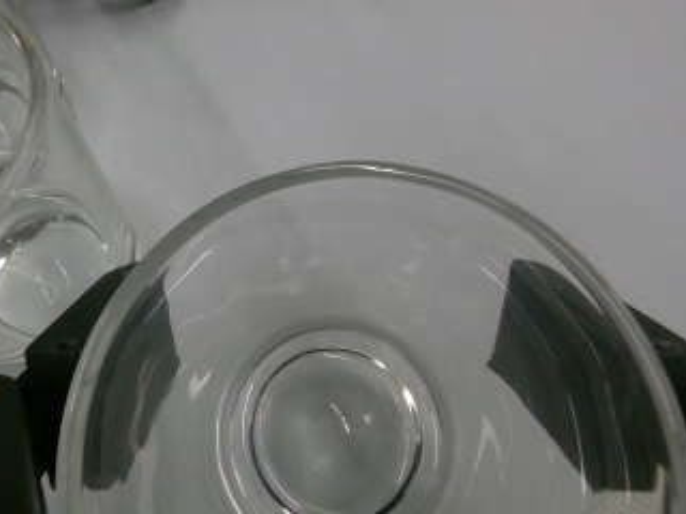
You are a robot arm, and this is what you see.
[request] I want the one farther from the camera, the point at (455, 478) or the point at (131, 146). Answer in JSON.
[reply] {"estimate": "point at (131, 146)"}
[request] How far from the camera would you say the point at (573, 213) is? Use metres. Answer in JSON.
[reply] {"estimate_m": 0.184}
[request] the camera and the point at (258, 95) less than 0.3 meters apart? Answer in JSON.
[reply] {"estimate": true}
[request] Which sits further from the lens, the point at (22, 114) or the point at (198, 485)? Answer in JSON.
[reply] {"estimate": "point at (22, 114)"}
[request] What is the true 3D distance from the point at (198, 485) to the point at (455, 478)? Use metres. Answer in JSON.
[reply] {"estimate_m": 0.064}
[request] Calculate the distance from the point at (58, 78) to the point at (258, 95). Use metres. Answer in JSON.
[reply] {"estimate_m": 0.087}
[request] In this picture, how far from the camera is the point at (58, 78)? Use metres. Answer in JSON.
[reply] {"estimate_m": 0.190}
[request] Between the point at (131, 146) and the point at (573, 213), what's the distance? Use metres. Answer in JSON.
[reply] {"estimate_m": 0.174}
